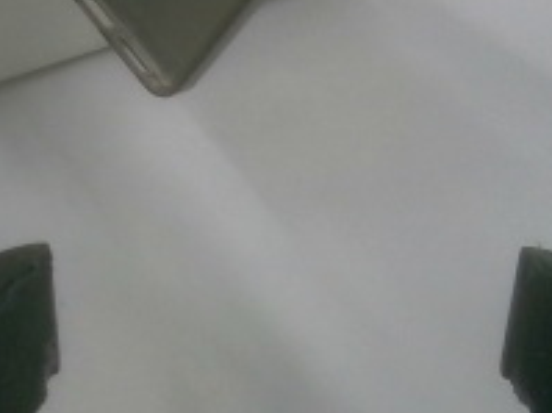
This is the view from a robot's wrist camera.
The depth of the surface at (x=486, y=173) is 0.27 meters.
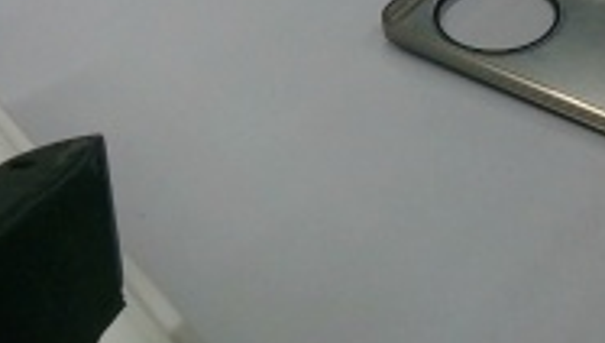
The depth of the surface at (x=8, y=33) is 0.37 meters.
